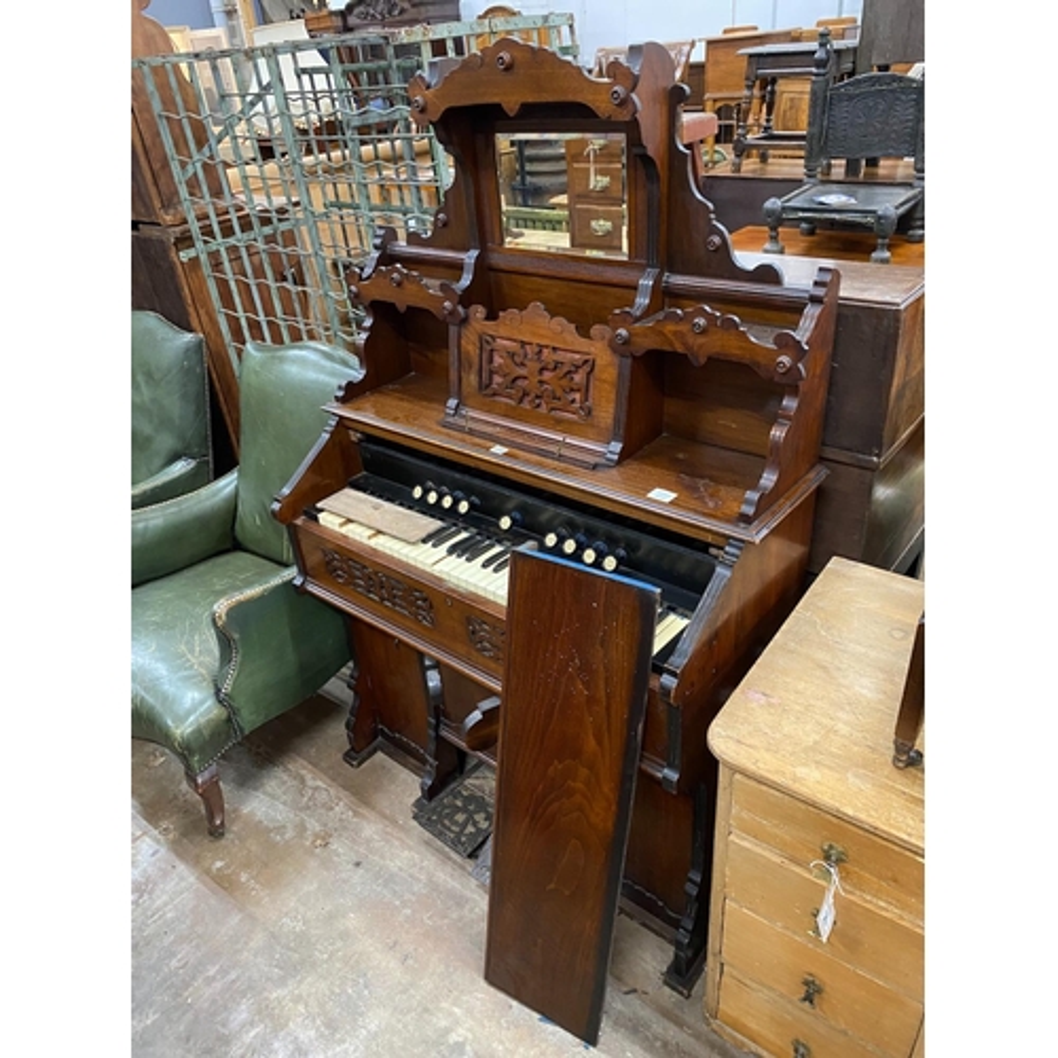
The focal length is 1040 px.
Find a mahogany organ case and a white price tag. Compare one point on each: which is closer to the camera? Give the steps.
Mahogany organ case: at (570, 436), depth ≈ 183.1 cm
White price tag: at (828, 902), depth ≈ 155.1 cm
Depths: 155.1 < 183.1
Closer: white price tag
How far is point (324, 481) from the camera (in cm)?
216.0
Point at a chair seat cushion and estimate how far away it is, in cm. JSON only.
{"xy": [185, 657], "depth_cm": 226.9}
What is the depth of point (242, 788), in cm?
247.7
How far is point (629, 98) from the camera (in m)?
1.533
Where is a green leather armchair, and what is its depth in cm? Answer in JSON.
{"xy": [233, 580], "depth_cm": 255.4}
